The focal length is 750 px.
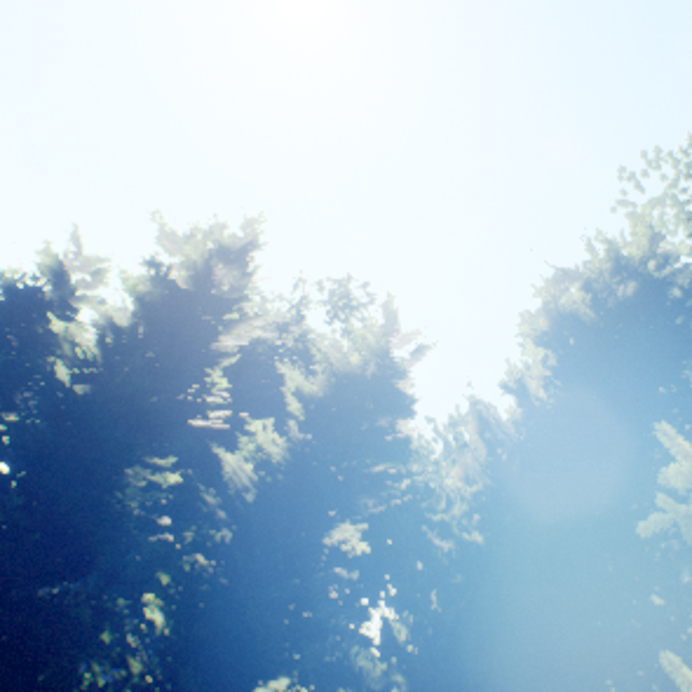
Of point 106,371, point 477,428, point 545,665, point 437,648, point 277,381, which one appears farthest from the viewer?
point 277,381

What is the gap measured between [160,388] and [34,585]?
15.9 ft

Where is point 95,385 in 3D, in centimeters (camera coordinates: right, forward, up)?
(-547, 1891, -95)

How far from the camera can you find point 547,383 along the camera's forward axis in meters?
14.7

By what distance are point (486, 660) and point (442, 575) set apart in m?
1.74

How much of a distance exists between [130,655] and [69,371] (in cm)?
723

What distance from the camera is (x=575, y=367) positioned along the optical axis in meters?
15.3

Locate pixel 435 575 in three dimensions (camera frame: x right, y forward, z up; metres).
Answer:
(1.59, 12.60, -3.90)

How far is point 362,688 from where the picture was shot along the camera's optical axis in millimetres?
13603

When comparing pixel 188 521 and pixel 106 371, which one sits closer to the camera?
pixel 106 371

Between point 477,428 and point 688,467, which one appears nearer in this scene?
point 688,467

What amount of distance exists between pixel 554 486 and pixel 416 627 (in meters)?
3.47

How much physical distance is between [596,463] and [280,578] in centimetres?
679

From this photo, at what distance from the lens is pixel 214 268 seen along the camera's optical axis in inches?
839

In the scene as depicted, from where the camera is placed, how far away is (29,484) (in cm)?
1658

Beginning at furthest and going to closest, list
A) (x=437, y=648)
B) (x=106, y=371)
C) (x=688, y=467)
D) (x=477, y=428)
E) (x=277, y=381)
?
(x=277, y=381) → (x=106, y=371) → (x=477, y=428) → (x=437, y=648) → (x=688, y=467)

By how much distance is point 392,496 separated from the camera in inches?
1580

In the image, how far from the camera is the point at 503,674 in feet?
40.2

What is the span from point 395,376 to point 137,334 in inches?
231

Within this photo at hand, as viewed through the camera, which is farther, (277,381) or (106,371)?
(277,381)

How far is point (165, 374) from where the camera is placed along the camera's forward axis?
64.4 ft

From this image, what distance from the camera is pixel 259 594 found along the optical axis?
14.7 meters

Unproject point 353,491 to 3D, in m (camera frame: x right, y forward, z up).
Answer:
(0.30, 16.44, -3.15)
